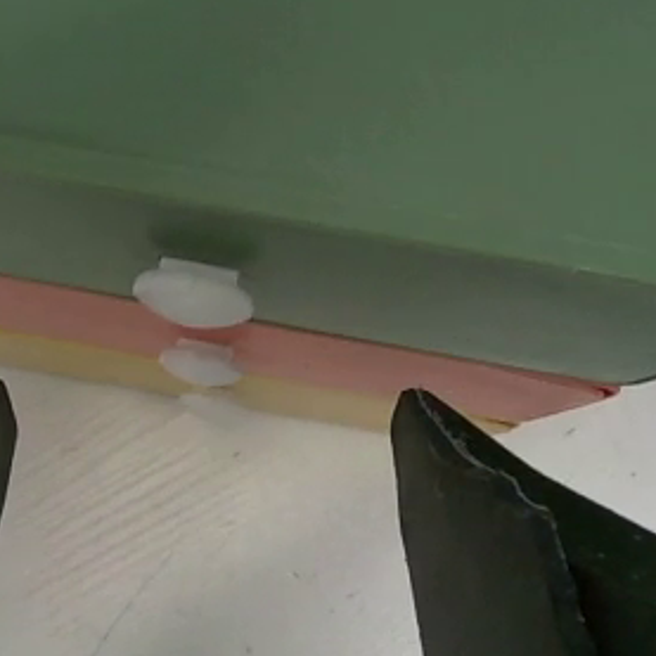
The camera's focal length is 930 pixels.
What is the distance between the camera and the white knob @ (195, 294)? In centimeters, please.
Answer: 16.2
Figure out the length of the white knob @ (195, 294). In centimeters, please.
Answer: 2.1
